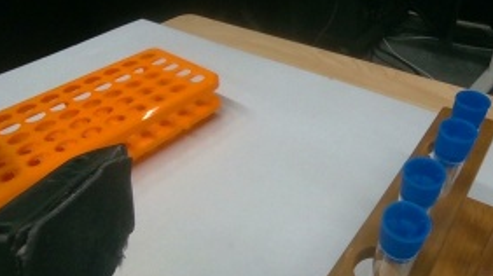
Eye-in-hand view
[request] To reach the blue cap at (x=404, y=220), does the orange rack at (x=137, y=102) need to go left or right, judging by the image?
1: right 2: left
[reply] 1
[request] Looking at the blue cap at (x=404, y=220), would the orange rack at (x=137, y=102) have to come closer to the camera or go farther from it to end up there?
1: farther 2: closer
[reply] 2
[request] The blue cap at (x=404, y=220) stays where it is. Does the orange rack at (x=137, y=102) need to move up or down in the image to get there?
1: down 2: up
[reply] 1
